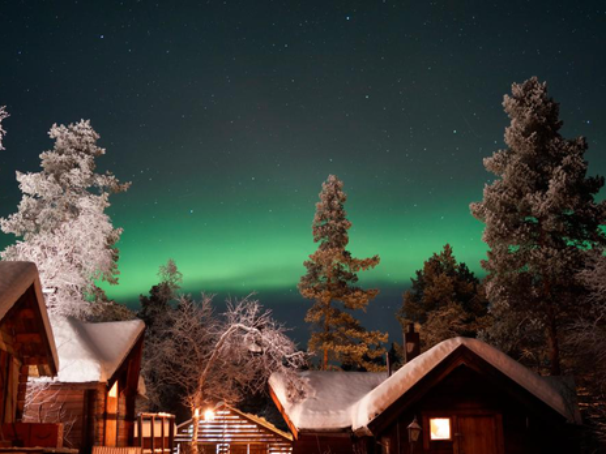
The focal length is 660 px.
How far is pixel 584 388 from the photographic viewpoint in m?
23.8

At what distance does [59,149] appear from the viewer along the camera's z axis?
117ft

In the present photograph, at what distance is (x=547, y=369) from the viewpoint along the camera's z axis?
35.7 m

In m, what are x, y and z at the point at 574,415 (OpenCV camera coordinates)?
(9.00, 6.27, 21.66)

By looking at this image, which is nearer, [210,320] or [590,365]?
[590,365]

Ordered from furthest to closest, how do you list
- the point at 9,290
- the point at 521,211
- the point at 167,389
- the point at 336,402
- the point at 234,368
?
the point at 167,389 > the point at 234,368 > the point at 521,211 > the point at 336,402 > the point at 9,290

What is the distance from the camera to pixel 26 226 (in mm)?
32892

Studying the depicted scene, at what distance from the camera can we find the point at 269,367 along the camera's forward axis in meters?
27.8

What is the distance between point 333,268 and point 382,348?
230 inches

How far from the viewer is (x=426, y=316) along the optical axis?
145ft

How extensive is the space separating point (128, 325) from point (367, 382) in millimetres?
10129

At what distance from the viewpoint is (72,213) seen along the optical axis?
1337 inches

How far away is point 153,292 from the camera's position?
1888 inches

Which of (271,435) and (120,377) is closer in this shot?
(120,377)

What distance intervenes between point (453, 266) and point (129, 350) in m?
26.9

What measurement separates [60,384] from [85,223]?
1043cm

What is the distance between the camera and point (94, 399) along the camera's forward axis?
20.9m

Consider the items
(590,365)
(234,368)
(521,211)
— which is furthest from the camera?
(234,368)

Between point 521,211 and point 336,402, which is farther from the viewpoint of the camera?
point 521,211

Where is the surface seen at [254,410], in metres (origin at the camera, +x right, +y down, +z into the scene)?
(-3.65, 13.72, 49.43)

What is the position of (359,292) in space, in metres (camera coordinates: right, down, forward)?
(3.55, 4.12, 41.10)

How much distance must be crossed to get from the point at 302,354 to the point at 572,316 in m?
11.9

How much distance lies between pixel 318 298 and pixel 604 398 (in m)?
22.4
